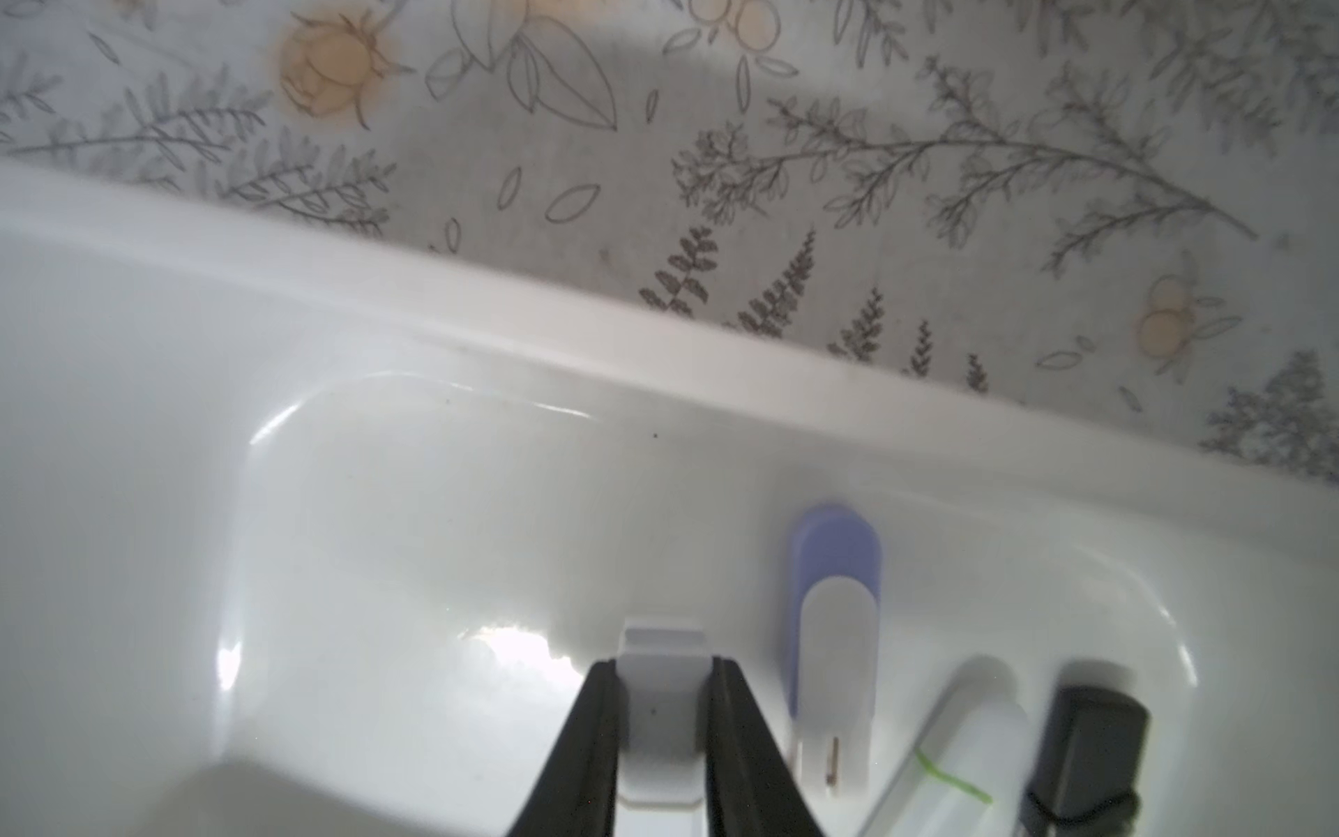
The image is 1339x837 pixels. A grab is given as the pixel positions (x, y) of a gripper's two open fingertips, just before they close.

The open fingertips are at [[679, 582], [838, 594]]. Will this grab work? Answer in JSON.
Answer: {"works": false, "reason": "finger_hits_object"}

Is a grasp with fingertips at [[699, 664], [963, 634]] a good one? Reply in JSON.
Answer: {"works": true}

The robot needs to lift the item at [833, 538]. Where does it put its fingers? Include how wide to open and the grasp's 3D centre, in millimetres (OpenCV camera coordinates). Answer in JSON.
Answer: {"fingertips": [[699, 678], [964, 626]], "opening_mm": 60, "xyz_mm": [38, 49, 104]}

